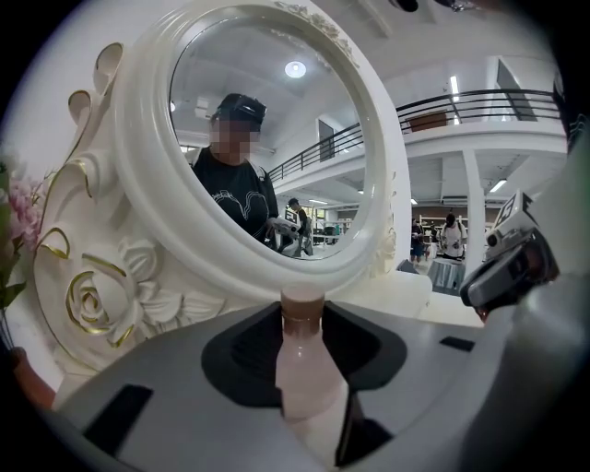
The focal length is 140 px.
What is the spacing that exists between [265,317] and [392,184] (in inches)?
17.58

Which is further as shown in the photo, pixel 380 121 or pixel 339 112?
pixel 339 112

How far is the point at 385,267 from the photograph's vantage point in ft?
1.149

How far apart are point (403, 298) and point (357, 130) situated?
179.32 inches

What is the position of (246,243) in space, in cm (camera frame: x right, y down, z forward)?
(-4.1, 0.7, 11.1)

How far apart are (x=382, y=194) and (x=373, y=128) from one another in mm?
214

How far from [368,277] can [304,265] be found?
220 mm

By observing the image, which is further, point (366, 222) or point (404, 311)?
point (366, 222)

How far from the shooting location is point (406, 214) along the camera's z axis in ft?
2.306

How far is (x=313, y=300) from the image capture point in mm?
90

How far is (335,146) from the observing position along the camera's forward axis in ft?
12.243

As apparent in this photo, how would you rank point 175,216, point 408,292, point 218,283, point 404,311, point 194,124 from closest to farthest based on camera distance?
point 175,216 < point 218,283 < point 404,311 < point 408,292 < point 194,124

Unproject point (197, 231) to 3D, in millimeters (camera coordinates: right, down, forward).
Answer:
(-70, -3, 86)

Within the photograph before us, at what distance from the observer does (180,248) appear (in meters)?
0.080

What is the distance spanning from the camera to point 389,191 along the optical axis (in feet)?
1.097

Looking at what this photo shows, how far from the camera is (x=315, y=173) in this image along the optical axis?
4.069 m

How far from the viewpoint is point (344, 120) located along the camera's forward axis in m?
3.238
